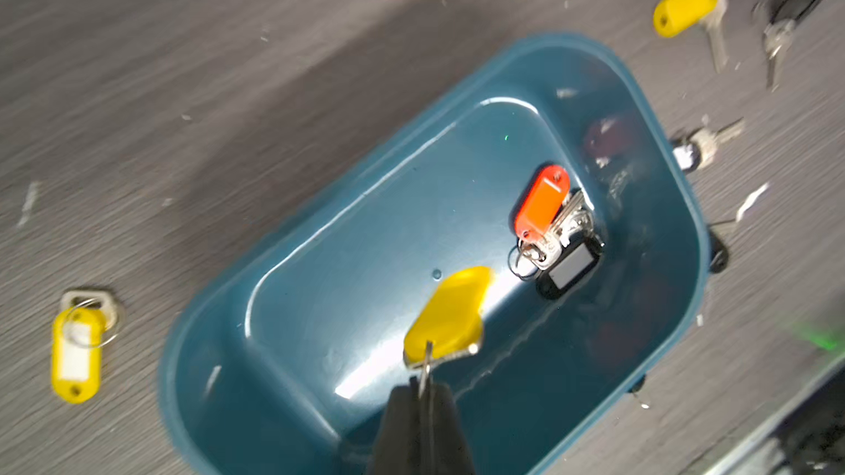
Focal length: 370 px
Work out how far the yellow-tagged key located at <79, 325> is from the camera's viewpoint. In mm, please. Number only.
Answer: 187
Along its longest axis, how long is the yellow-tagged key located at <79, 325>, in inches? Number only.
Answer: 1.9
